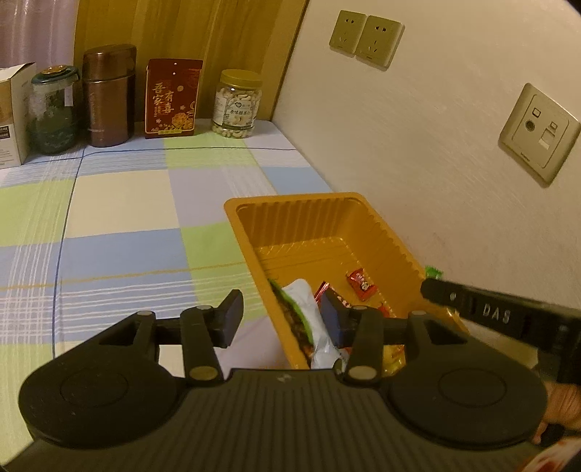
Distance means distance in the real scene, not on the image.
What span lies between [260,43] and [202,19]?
151 millimetres

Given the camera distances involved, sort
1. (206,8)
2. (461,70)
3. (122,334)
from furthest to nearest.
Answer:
(206,8) > (461,70) > (122,334)

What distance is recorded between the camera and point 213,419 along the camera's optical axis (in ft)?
0.145

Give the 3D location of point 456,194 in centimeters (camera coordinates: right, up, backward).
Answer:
(22.6, 4.6, -30.0)

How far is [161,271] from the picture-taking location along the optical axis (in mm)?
295

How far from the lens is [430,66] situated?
290 millimetres

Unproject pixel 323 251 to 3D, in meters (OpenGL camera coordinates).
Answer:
(0.058, -0.031, -0.388)

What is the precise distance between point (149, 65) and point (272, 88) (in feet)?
1.093

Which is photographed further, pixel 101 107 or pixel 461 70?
pixel 101 107

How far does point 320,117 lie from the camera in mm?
523

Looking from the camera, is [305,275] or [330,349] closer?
[330,349]

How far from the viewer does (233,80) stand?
1.604ft

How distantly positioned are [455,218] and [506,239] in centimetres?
8.0

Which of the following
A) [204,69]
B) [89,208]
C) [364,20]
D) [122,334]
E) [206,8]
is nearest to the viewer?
[122,334]

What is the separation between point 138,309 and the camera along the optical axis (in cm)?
25.2

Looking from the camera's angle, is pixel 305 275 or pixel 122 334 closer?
pixel 122 334

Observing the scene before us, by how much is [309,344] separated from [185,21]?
0.610 meters

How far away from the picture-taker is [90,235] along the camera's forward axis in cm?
29.7

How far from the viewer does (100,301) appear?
24.1cm

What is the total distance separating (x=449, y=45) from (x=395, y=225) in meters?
0.288

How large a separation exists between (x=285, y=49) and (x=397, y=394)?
2.280 feet

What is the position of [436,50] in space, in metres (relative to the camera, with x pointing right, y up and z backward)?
(0.215, 0.250, -0.273)

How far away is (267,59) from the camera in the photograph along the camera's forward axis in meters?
0.561
